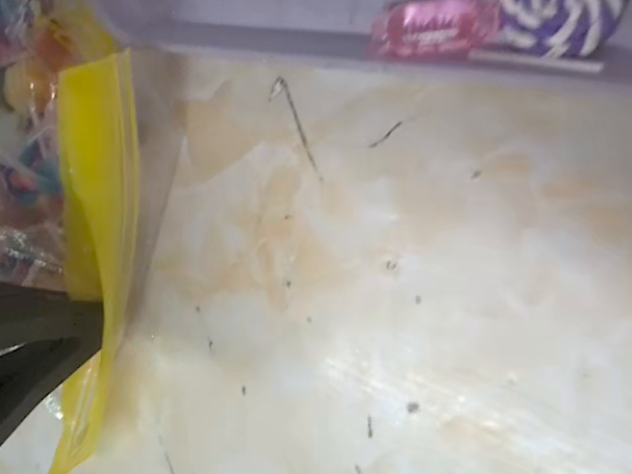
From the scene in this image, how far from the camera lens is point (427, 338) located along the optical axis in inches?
7.65

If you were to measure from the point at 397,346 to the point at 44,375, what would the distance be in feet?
0.43

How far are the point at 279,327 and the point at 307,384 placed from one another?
2.0 centimetres

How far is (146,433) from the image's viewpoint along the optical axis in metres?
0.27

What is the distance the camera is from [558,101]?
166 mm

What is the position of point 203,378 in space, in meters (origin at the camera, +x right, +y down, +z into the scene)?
(-0.042, 0.048, 0.248)

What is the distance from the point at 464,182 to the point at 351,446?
8.9 cm

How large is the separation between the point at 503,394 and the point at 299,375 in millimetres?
70

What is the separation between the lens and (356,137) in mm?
200

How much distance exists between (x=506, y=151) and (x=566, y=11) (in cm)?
3.7

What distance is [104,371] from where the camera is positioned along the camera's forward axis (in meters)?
0.27

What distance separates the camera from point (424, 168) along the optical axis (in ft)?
0.62

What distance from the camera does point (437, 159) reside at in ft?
0.61

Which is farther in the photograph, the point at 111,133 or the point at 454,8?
the point at 111,133

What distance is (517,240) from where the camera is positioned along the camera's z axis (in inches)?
6.92

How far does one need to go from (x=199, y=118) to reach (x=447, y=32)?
10.1cm

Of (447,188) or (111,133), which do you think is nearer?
(447,188)

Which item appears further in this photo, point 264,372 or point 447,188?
point 264,372

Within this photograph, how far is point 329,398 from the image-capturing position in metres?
0.22

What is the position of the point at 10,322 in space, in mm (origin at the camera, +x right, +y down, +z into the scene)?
(-103, 26, 221)

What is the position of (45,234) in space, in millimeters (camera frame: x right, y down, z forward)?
(-112, -2, 272)
